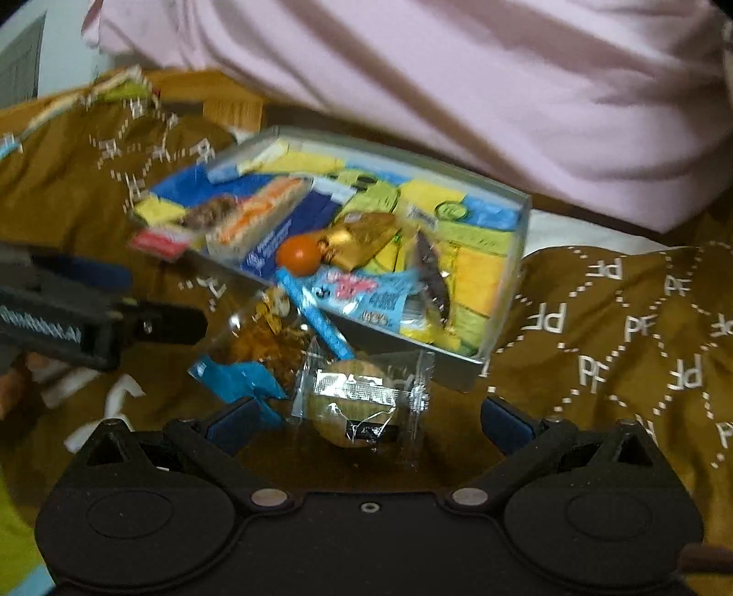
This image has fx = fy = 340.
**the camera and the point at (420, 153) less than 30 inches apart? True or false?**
true

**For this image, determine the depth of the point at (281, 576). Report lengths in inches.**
1.5 inches

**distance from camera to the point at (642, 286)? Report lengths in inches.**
9.2 inches

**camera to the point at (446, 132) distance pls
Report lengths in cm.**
34.5 centimeters

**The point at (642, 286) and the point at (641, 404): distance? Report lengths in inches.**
4.6 inches

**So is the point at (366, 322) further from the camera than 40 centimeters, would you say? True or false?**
false

